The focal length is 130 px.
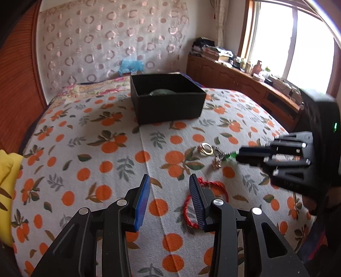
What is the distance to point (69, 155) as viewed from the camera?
0.160 m

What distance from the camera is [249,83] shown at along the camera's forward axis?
1.111 m

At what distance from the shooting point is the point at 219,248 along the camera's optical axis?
40 mm

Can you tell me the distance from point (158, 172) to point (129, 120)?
4.74 inches

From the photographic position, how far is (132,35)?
1.354 metres

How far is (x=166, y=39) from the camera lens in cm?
155.1

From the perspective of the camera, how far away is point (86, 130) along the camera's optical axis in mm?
203

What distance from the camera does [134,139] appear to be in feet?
0.659

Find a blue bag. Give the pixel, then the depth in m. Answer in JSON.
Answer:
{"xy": [131, 65], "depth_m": 1.652}

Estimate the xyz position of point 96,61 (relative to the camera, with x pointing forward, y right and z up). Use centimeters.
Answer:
(138.4, -107.1, 122.2)

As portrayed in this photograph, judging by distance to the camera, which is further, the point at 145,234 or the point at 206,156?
the point at 206,156

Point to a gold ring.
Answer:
(206, 148)

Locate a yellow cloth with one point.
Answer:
[7, 191]

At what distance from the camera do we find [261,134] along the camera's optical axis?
25.5 cm

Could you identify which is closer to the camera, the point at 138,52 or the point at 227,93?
the point at 227,93

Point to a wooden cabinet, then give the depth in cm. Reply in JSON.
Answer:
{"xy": [234, 83], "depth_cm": 129.7}

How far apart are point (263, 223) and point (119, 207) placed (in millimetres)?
86

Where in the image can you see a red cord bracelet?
(193, 204)

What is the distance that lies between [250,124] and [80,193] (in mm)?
365

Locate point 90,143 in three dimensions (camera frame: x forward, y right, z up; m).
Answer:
(0.182, -0.128, 0.002)

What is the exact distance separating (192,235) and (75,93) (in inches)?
52.54

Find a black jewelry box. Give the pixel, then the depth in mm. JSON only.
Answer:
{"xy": [167, 99], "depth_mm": 204}
